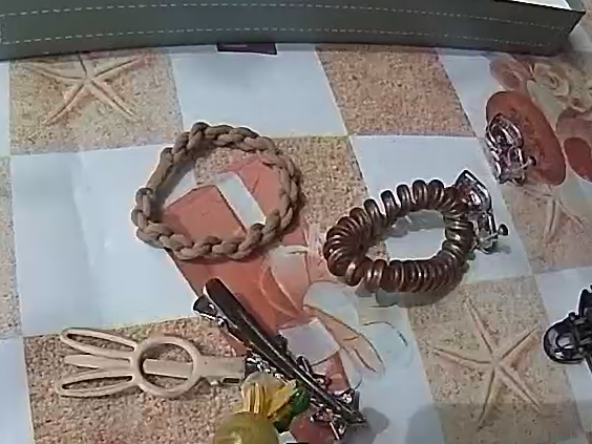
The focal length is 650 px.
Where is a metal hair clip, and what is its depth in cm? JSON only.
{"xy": [268, 355], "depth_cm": 19.6}
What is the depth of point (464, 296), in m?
0.232
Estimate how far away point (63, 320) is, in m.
0.193
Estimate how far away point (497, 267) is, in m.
0.241
